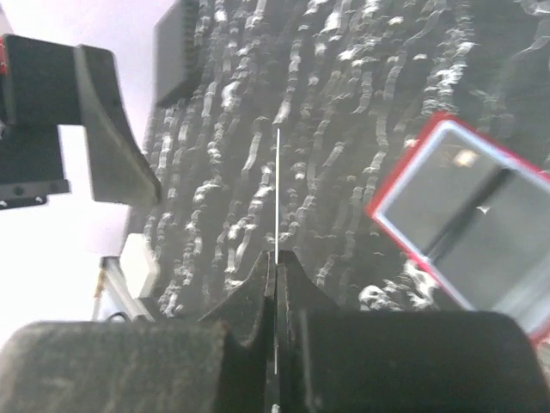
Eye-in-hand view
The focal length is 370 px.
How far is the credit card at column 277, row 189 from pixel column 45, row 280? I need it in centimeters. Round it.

Approx. 60 cm.

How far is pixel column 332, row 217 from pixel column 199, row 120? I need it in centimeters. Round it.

Approx. 31 cm.

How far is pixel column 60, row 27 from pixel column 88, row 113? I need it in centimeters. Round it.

Approx. 54 cm.

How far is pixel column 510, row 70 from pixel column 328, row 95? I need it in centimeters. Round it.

Approx. 17 cm.

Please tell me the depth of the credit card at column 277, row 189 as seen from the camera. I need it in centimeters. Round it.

Approx. 43 cm.

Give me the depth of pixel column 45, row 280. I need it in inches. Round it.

Approx. 30 in.

